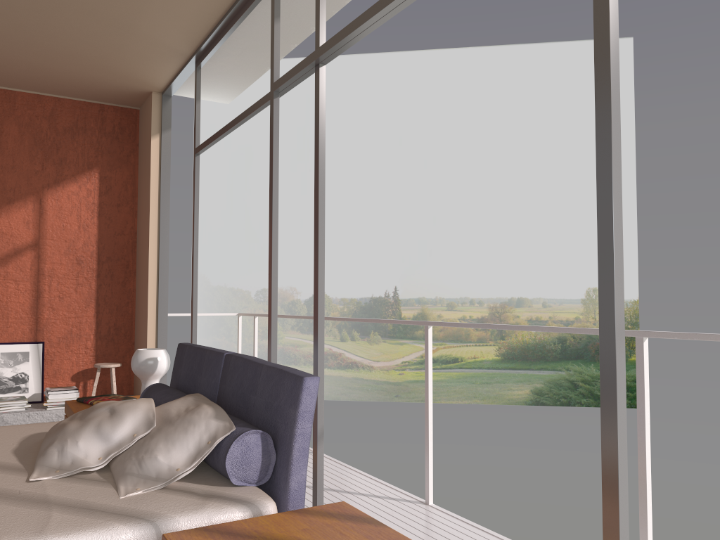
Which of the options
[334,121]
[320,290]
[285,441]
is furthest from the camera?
[334,121]

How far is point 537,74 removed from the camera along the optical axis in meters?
22.0

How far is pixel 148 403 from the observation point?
2507mm

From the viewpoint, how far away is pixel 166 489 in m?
2.05

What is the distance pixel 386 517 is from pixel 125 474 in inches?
61.9

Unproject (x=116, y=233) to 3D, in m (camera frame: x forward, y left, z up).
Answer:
(6.16, 2.41, 0.36)

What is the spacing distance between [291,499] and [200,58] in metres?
3.93

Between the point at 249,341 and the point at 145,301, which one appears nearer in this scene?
the point at 145,301

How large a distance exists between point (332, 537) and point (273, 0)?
2.96 meters

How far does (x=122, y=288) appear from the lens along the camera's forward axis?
6171 millimetres

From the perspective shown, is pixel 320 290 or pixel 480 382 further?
pixel 480 382

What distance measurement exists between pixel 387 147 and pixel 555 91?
243 inches

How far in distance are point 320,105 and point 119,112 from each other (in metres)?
3.91

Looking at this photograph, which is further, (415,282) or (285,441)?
(415,282)

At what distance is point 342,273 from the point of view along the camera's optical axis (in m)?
22.7

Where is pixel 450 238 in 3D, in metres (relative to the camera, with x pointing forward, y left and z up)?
(22.15, -3.21, 1.11)

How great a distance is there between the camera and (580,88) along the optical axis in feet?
71.2

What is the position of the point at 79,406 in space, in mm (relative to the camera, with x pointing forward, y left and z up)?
(3745, 1687, -817)

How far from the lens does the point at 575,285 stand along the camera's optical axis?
21.4 meters

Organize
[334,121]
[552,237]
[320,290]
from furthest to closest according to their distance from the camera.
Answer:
[334,121] > [552,237] > [320,290]

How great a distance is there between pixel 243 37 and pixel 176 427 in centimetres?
332

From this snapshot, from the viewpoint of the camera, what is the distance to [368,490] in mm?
3701

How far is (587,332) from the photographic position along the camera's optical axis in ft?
8.34
